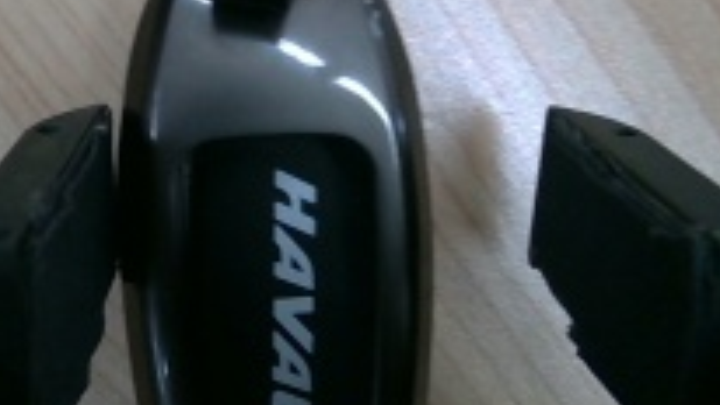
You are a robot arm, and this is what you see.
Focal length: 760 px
<question>Could you estimate how far the glossy key fob seen at (274, 277) is from the camera? Roughly is fine. Spell it out.</question>
<answer>Ten centimetres.</answer>
<question>What's the depth to the spot at (501, 99)? Roughly is fine. Spell it out.</question>
<answer>Twelve centimetres.</answer>
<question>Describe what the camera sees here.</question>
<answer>A glossy black key fob with HAVAL lettering, partly cut off by the frame, lies on a light wood-grain surface. Two dark gripper fingers sit on either side of it, with the left one much closer to it than the right.</answer>
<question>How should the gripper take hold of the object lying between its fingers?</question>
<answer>Center the fingers around it and close gently on its two long sides, since the smooth shell could slip or scratch.</answer>
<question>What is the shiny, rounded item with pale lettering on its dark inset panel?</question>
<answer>It looks like a car key fob.</answer>
